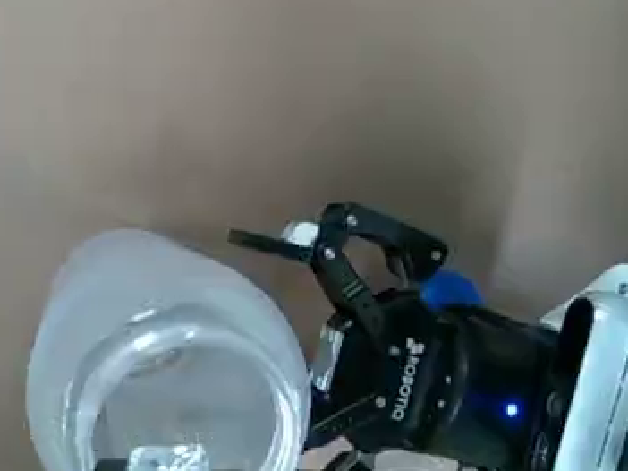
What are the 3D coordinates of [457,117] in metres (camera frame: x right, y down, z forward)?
(0.088, -0.073, 0.456)

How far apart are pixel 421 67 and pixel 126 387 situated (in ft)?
1.07

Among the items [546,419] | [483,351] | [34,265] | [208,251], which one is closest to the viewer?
[546,419]

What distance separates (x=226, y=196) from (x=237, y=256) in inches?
1.45

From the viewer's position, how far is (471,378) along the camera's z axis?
0.33 metres

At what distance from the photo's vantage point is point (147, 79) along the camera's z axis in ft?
1.28

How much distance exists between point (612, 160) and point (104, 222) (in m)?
0.34

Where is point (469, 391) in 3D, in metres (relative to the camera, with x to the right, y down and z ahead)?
(0.070, 0.071, 0.326)

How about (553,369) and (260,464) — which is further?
(553,369)

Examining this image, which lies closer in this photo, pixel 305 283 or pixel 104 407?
pixel 104 407

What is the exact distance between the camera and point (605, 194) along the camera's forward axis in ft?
1.62

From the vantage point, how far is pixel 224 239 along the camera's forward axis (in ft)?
1.35

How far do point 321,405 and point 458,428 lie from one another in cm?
6.4

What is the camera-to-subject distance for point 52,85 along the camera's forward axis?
375mm

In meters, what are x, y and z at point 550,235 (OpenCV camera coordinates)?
(0.153, 0.001, 0.483)

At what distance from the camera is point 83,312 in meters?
0.20

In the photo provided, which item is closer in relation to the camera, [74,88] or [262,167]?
[74,88]

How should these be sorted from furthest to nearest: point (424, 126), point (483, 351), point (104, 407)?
point (424, 126)
point (483, 351)
point (104, 407)

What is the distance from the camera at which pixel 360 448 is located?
340 mm

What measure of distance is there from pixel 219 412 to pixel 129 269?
0.06 metres

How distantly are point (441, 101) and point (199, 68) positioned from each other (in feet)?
0.50

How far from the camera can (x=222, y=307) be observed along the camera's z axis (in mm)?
191

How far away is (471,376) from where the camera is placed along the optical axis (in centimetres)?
32.6
